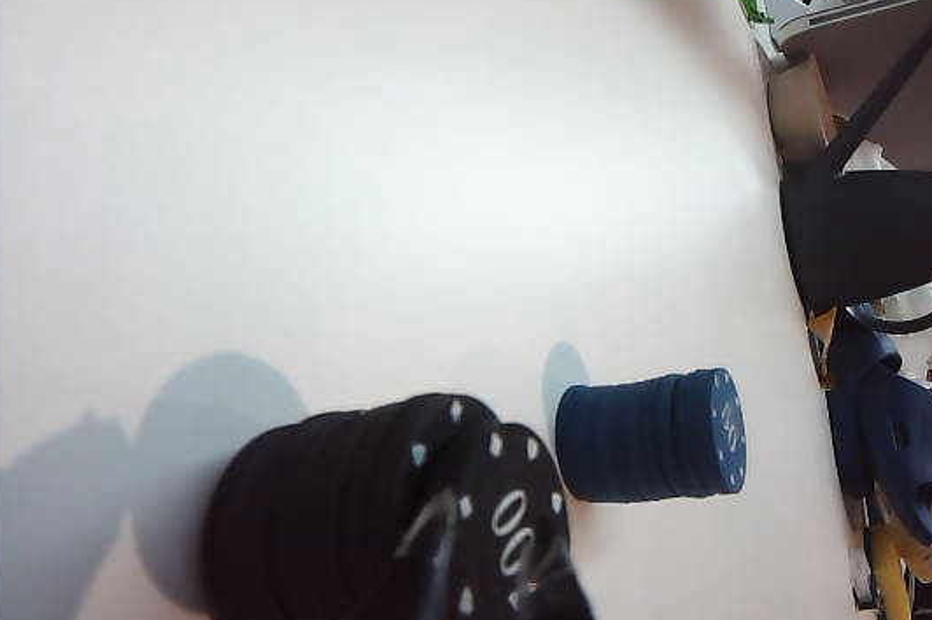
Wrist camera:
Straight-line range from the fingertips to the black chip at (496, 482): 2.9 centimeters.
